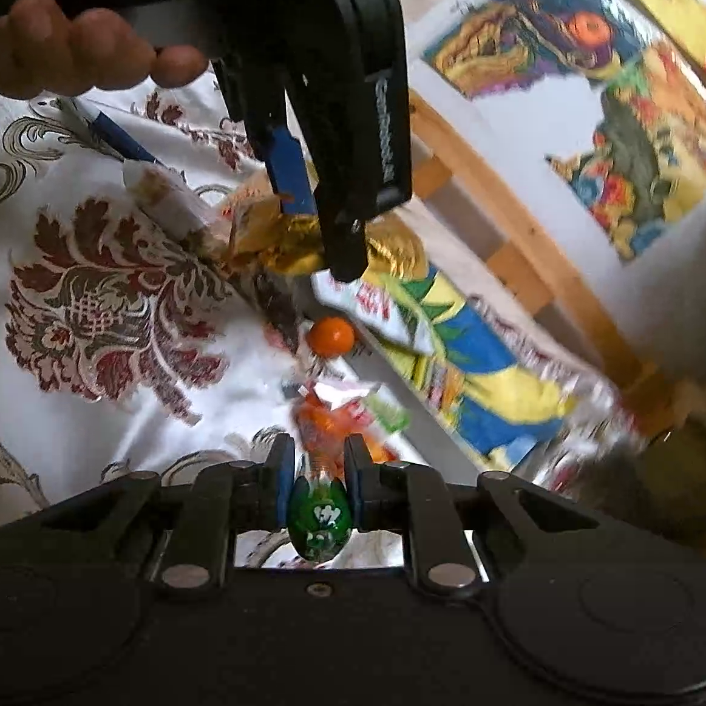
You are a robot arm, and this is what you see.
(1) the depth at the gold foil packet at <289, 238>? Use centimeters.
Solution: The gold foil packet at <289, 238> sits about 19.7 centimeters away.
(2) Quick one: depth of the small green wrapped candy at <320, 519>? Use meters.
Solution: 0.104 meters from the camera.
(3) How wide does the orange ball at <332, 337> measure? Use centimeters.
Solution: Somewhere near 3.5 centimeters.
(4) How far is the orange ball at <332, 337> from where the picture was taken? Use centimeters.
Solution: Around 33.0 centimeters.
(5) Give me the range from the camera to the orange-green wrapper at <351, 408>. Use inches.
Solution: 11.5 inches, roughly.
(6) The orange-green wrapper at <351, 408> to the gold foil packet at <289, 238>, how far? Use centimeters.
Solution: Roughly 13.5 centimeters in a straight line.
